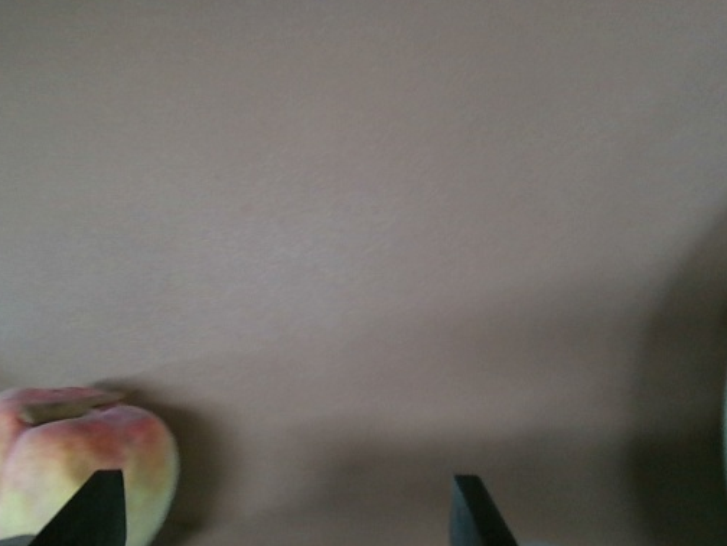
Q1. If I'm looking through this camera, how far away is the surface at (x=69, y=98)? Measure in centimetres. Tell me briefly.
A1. Looking through the camera, the surface at (x=69, y=98) is about 24.5 cm away.

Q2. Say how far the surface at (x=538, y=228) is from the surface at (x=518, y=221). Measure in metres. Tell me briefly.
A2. Measured point to point, the surface at (x=538, y=228) and the surface at (x=518, y=221) are 0.008 m apart.

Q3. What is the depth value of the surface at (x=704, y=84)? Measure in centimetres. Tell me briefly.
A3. The range from the camera to the surface at (x=704, y=84) is 19.9 cm.

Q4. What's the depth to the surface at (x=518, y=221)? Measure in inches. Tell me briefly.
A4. The depth of the surface at (x=518, y=221) is 8.2 in.

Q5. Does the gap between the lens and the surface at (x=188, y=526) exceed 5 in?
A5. yes

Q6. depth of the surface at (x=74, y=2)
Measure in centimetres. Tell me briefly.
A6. The surface at (x=74, y=2) appears at a camera distance of 24.7 cm.

